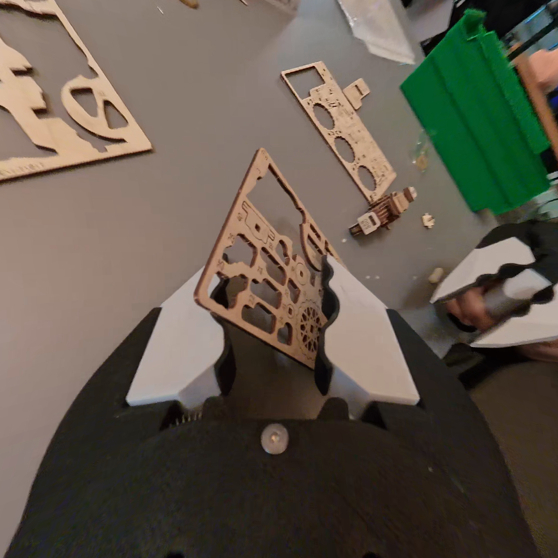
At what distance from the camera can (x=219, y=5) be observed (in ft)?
0.701

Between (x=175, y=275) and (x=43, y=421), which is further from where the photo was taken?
(x=175, y=275)

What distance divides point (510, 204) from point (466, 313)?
1.027 ft

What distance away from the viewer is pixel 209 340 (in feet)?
0.255

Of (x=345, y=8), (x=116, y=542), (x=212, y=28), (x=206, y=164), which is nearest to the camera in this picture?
(x=116, y=542)

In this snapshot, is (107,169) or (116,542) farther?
(107,169)

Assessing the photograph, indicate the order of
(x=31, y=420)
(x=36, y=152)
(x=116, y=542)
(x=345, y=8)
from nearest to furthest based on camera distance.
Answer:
(x=116, y=542)
(x=31, y=420)
(x=36, y=152)
(x=345, y=8)

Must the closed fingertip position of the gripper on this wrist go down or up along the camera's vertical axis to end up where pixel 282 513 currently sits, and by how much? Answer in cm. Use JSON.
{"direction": "down", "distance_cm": 5.5}

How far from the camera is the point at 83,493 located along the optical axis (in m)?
0.045

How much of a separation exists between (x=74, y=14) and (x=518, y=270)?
349 mm

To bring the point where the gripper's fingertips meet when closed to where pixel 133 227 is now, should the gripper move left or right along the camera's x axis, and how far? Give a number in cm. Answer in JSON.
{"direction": "left", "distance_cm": 8.3}

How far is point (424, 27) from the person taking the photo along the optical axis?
2246 mm

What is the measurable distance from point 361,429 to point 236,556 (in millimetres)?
31

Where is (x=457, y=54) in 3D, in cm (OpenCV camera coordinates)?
(25.8, -32.3, 33.7)

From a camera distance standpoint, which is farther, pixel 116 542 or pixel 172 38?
pixel 172 38

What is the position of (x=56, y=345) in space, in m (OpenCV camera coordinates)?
(-0.101, 0.030, 0.106)

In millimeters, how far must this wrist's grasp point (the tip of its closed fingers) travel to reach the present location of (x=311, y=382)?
95

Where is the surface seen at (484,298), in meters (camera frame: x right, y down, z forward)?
(0.198, 0.018, 0.226)

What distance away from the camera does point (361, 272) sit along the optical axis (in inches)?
9.17

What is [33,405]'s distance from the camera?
98 millimetres

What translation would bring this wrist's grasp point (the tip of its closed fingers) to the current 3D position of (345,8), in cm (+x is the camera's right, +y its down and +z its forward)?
(10.1, -39.5, 20.3)

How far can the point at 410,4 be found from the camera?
2434 mm

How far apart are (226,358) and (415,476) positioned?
5.2 centimetres

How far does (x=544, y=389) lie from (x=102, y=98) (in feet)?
1.573

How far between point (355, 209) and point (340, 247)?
57mm

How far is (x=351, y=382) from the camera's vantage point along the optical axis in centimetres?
6.6

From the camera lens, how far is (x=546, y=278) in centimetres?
18.9
